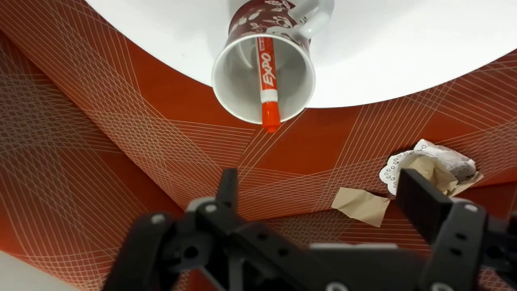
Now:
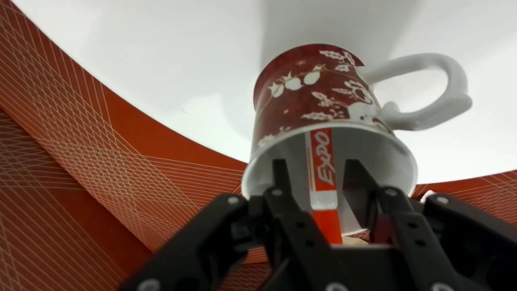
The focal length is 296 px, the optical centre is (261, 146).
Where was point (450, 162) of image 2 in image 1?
[384, 83]
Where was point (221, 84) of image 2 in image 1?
[206, 32]
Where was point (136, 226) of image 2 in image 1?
[168, 186]
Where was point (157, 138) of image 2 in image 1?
[178, 103]
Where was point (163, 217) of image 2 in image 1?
[190, 176]
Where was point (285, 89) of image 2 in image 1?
[238, 25]
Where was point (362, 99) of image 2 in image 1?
[281, 25]
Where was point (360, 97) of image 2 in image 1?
[280, 24]
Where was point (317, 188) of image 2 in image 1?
[263, 88]
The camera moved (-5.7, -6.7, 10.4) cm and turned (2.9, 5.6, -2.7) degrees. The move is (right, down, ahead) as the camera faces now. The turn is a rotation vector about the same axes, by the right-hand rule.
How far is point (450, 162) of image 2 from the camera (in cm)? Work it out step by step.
In image 1: (384, 83)
Lens distortion: small
With the camera's turn undone = (384, 83) rotated by (-2.9, -5.6, 2.7) degrees = (353, 105)
Disparity in x = 353 - 450 = -97 px
Pixels from centre = 353 - 261 = 92 px
Depth = (focal length * move right - pixels from centre * move ahead) / disparity = (296 * (-5.7) - 92 * 10.4) / (-97) = (-1687.2 - 956.8) / (-97) = -2644 / (-97) = 27.3 cm
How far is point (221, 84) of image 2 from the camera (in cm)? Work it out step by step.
In image 1: (206, 32)
Lens distortion: small
With the camera's turn undone = (206, 32) rotated by (-2.9, -5.6, 2.7) degrees = (182, 43)
Disparity in y = 43 - 84 = -41 px
Pixels from centre = 43 - 146 = -103 px
Depth = (focal length * move down - pixels from centre * move ahead) / disparity = (296 * (-6.7) - (-103) * 10.4) / (-41) = (-1983.2 - (-1071.2)) / (-41) = -912 / (-41) = 22.2 cm
